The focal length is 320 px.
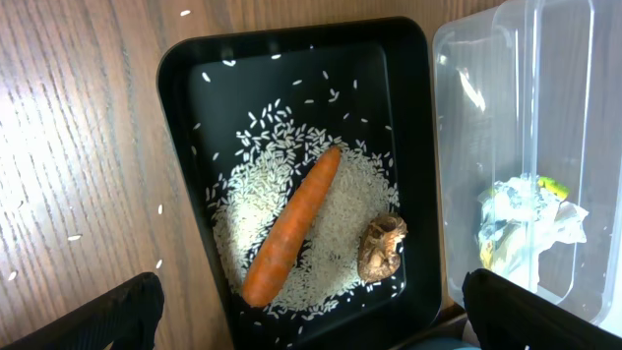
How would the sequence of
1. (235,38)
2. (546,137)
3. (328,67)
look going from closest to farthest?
(235,38) → (328,67) → (546,137)

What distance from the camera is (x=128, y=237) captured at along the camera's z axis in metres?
0.218

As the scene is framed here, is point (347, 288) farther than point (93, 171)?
Yes

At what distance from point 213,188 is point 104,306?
0.532 ft

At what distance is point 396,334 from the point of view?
0.959 feet

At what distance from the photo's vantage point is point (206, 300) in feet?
0.817

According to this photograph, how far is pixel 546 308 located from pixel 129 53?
0.231 metres

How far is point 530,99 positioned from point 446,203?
142mm

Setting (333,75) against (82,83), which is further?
(333,75)

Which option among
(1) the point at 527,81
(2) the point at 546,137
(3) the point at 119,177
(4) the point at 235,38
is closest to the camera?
(4) the point at 235,38

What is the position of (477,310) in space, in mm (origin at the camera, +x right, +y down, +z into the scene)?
(47, 38, 88)

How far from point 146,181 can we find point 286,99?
113 mm

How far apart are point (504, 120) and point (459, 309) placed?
0.716 ft

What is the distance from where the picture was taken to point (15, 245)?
0.638 ft

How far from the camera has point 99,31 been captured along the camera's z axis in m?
0.188

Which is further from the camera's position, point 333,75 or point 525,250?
point 525,250

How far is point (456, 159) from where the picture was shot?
0.318 metres

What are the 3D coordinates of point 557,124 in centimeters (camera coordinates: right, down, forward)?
(29.4, -6.0, 37.4)

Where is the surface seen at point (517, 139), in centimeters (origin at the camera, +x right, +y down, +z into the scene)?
(22.4, -3.9, 34.2)

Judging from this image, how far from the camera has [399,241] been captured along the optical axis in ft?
0.949

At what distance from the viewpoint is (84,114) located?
0.194m

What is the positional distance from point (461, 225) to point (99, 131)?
33.6 cm

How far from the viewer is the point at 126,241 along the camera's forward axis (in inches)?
8.59
